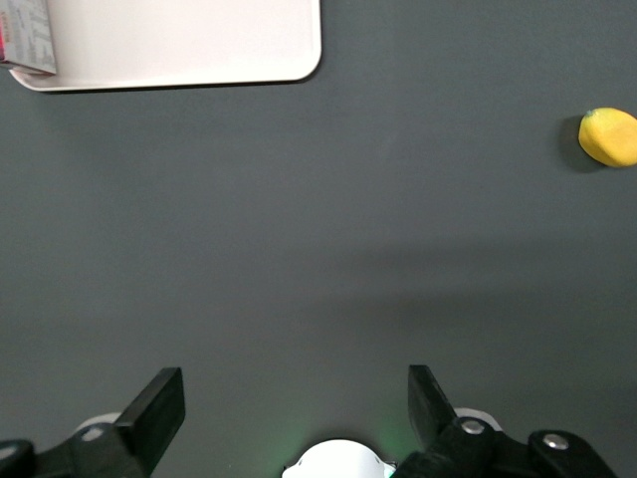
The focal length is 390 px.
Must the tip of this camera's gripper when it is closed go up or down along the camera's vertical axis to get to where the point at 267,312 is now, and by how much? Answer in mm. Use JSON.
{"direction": "down", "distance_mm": 46}

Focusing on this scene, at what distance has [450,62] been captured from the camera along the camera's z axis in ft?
1.51

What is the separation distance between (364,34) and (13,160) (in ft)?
1.58

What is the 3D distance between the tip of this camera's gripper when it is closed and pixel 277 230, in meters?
0.37

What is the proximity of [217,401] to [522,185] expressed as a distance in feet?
1.78

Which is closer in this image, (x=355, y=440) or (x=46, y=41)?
(x=46, y=41)

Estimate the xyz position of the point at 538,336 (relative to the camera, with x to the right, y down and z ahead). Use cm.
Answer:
(31.5, 13.3, 55.5)

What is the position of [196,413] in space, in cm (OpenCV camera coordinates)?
(-19.8, 26.9, 61.0)

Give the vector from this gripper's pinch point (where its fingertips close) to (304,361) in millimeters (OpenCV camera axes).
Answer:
(-14, 125, 416)

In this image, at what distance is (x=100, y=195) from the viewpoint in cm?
51.4

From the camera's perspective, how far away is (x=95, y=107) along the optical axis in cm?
48.6

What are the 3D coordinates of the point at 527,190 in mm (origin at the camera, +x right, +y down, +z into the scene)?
(267, -70, 499)

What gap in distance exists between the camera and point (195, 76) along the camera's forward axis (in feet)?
1.55

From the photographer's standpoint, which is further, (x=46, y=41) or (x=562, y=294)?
(x=562, y=294)

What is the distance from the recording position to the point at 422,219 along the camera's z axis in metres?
0.51

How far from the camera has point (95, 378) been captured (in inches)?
23.37

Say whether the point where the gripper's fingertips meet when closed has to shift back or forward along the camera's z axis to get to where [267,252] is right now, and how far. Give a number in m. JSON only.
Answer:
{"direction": "forward", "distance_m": 0.369}

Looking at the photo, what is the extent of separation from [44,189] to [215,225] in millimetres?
235

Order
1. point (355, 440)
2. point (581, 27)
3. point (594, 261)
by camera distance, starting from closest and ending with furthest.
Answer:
point (581, 27), point (594, 261), point (355, 440)

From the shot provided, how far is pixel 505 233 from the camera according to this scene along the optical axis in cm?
51.5

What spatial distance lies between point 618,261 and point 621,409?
23.9cm

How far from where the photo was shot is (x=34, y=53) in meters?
0.44

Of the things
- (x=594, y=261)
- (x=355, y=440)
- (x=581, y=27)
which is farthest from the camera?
(x=355, y=440)

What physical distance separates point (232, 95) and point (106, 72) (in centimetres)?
15.9

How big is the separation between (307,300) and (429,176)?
0.24m

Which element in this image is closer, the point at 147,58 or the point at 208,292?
the point at 147,58

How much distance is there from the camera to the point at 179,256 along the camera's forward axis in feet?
1.76
